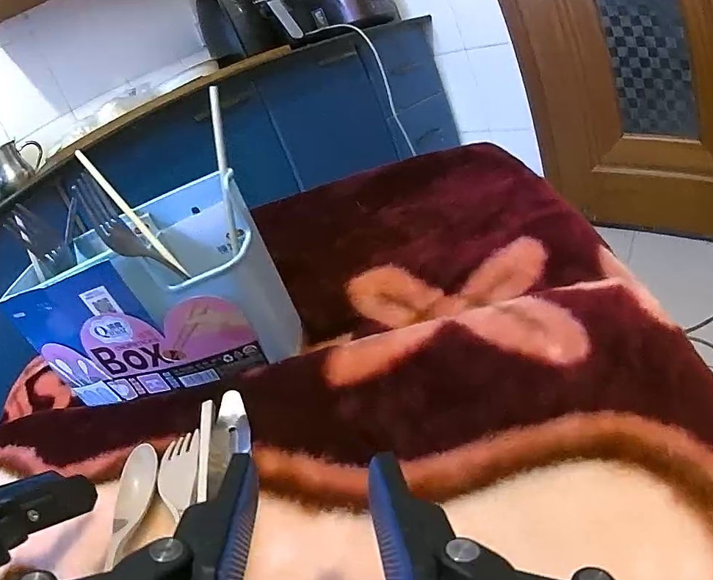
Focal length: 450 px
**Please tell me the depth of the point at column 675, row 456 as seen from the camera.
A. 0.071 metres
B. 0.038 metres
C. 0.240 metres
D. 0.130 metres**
D

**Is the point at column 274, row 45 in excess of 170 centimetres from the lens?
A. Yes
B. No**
B

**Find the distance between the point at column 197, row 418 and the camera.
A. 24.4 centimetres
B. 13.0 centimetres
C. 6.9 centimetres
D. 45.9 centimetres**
A

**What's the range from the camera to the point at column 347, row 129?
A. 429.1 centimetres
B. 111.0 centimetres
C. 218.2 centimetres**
B

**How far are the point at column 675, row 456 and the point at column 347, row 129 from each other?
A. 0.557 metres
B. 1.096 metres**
B

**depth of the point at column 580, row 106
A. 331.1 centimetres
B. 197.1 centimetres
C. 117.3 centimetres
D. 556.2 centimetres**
C

